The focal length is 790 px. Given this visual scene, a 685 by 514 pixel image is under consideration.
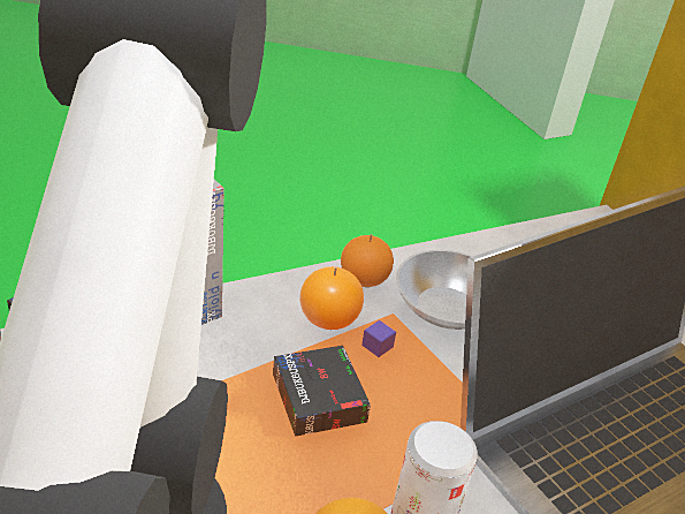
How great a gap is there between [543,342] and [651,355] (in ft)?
0.624

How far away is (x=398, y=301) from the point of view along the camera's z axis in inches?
36.84

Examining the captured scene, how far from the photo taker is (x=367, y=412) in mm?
771

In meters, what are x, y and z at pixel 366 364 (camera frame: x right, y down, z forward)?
(0.026, 0.116, 0.846)

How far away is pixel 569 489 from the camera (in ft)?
2.400

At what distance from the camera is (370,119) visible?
2915 mm

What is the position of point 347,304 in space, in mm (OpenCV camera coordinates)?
(5, 51, 845)

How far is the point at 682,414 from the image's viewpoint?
0.821 metres

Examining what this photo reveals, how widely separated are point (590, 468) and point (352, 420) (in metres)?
0.228

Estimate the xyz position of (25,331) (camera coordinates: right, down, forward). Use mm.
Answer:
(-154, 36, 377)

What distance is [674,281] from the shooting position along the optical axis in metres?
0.857

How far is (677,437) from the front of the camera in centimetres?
79.6

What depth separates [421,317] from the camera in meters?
0.884

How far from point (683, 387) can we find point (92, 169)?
693 millimetres

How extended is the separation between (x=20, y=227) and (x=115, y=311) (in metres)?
1.978

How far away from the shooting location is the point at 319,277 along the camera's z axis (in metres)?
0.854
